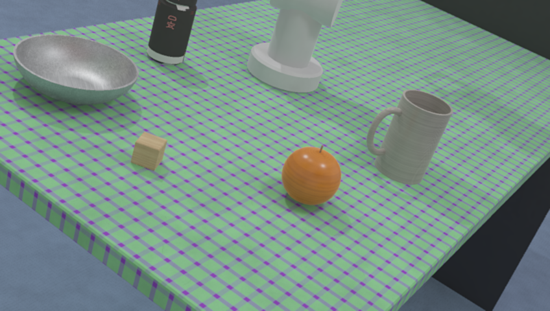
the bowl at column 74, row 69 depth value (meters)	1.045
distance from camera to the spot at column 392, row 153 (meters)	1.043
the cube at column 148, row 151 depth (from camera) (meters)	0.879
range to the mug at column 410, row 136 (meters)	1.022
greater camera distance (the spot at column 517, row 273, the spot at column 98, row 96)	spot at column 517, row 273
